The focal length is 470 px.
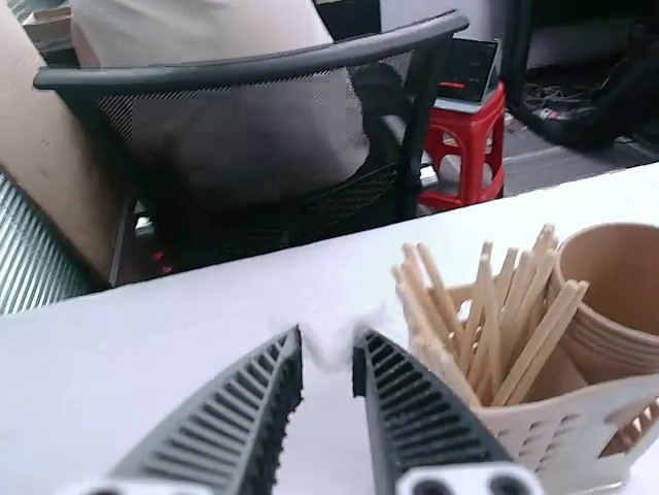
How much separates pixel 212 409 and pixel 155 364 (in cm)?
36.1

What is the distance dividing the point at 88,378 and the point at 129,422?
63mm

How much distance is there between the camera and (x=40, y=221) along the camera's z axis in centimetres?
109.1

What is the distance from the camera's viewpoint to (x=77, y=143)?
135.6 centimetres

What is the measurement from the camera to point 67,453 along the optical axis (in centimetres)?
37.6

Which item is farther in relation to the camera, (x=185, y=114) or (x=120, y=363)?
(x=185, y=114)

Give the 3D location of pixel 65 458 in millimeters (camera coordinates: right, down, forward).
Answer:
(-202, 172, 374)

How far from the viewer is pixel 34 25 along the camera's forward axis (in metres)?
1.368

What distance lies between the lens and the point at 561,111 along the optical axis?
80.29 inches

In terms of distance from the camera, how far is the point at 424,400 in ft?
0.315

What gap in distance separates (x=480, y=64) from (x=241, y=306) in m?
1.285

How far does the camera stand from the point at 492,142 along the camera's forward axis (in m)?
1.631

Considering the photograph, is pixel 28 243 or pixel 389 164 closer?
pixel 389 164

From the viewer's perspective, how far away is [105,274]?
4.408 feet

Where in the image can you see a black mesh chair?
(257, 134)

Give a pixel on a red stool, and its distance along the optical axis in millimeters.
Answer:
[470, 144], 1440 millimeters

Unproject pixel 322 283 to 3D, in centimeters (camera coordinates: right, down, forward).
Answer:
(0.4, 4.1, 46.9)

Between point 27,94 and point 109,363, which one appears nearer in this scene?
point 109,363

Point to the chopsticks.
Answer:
(485,319)

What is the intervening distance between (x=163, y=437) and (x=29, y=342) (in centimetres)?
44.5
